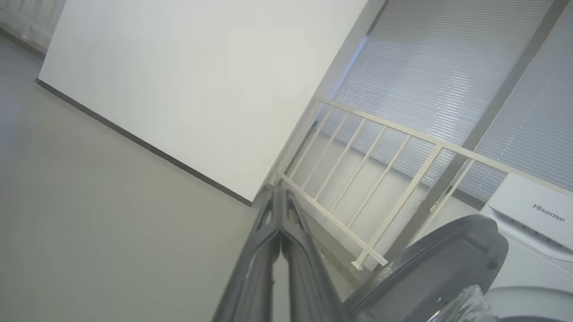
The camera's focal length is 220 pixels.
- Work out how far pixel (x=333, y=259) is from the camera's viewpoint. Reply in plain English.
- Around 4.1 feet.
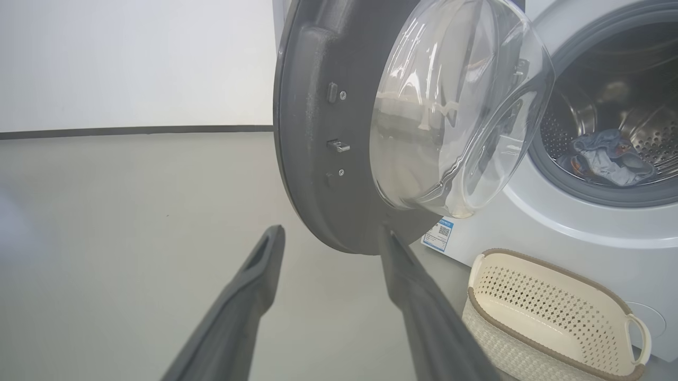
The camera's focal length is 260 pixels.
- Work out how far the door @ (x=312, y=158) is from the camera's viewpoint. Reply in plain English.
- Around 0.7 feet.
